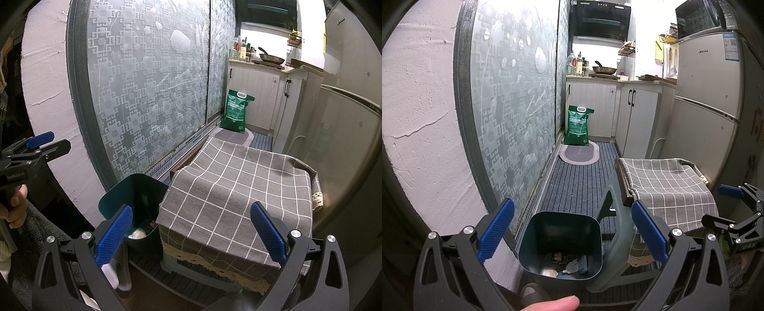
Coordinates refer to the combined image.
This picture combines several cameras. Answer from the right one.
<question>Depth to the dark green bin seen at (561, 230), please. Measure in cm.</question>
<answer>Roughly 48.4 centimetres</answer>
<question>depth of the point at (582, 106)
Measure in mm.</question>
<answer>Roughly 1518 millimetres</answer>
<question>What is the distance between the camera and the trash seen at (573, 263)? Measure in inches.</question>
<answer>Roughly 20.1 inches</answer>
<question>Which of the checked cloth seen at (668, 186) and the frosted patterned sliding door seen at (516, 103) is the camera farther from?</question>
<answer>The frosted patterned sliding door</answer>
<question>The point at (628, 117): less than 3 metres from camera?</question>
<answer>Yes</answer>
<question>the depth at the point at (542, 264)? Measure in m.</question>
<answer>Roughly 0.500 metres</answer>
